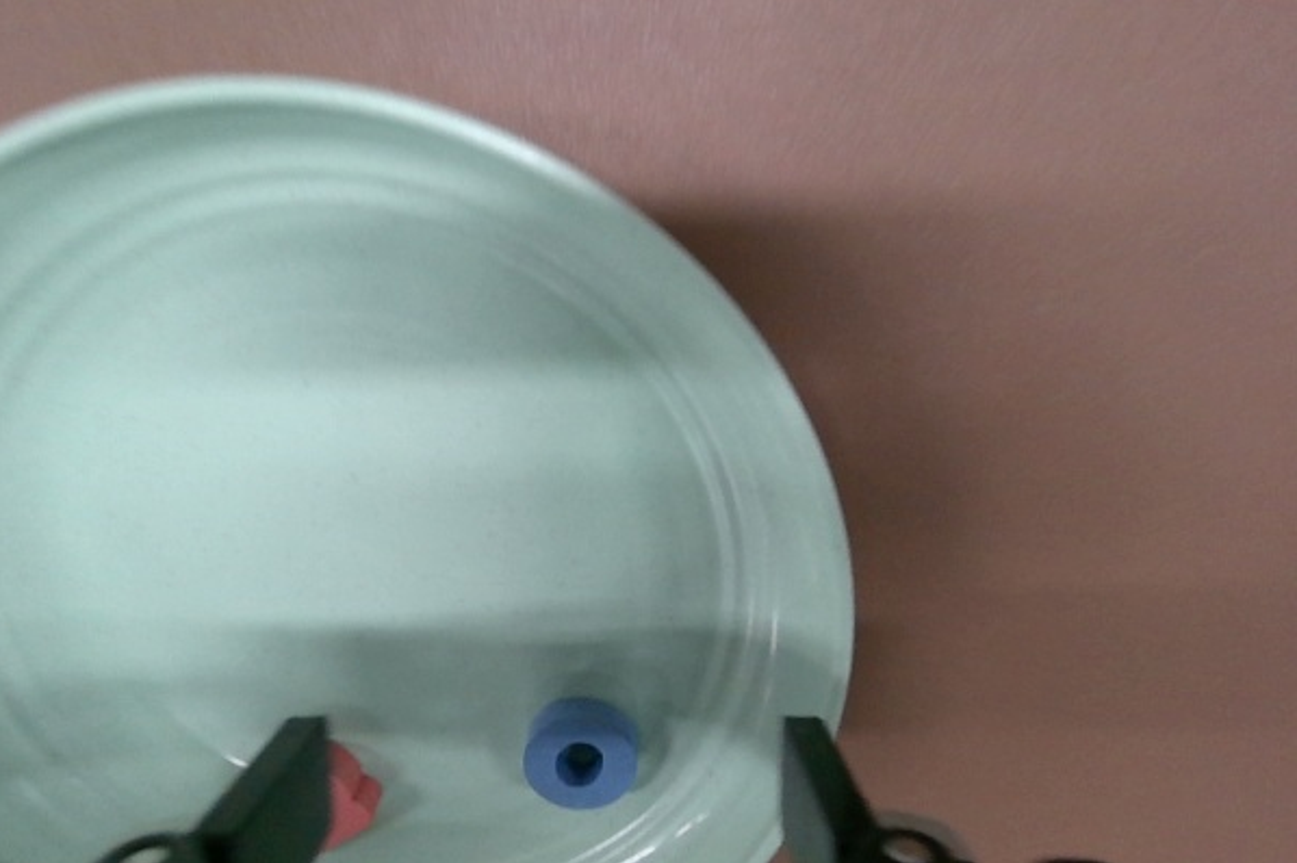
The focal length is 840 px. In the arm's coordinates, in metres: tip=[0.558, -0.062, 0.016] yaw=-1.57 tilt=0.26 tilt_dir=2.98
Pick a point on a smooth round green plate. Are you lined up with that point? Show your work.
Smooth round green plate: at (322, 404)
Where the gripper would land: (565, 684)
Error right in the picture ~ -0.046 m
Error up in the picture ~ 0.063 m
Picture right, in the arm's axes = (cos(yaw), sin(yaw)) = (cos(-1.57), sin(-1.57)) = (0.001, -1.000)
Picture up, in the arm's axes = (-sin(yaw), cos(yaw)) = (1.000, 0.001)
Move = error right * picture right + error up * picture up = -0.046 * (0.001, -1.000) + 0.063 * (1.000, 0.001) = (0.063, 0.046) m
New position = tip + move = (0.558, -0.062) + (0.063, 0.046) = (0.621, -0.016) m
Length of the move = sqrt(0.063**2 + 0.046**2) = 0.078 m
Lined up (within 0.02 m)? 0.078 >= 0.02, so no
